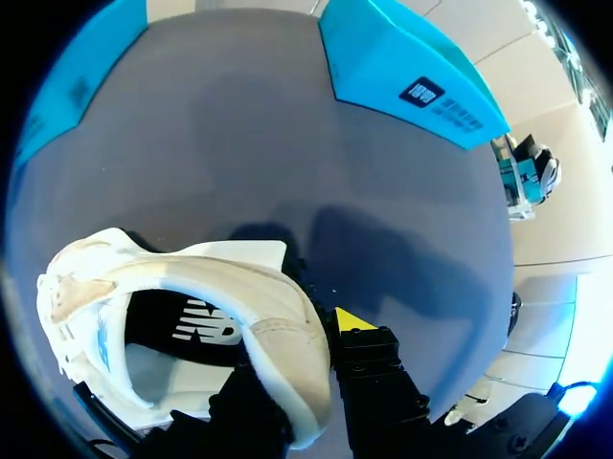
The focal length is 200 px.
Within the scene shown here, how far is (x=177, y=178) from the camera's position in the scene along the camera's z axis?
0.155 m

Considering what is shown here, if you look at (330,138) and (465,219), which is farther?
(465,219)

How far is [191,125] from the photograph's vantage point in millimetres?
161

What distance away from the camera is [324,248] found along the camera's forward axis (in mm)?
202

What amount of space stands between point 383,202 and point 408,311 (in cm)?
14.7

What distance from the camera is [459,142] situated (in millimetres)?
328

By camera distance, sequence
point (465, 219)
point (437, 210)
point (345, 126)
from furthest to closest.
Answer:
point (465, 219) → point (437, 210) → point (345, 126)

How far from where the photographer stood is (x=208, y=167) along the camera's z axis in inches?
6.58

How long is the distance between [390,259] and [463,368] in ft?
1.206

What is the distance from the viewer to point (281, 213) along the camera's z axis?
190 millimetres

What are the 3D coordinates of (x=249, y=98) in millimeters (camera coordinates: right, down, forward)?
(-83, -163, 188)

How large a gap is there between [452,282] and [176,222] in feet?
1.273

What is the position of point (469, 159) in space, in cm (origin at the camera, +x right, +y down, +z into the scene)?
(36.4, -18.5, 36.5)

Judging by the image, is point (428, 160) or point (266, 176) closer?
point (266, 176)

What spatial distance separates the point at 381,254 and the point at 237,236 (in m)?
0.159

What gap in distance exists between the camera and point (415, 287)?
0.244m

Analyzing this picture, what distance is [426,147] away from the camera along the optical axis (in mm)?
292

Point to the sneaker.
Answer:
(183, 307)
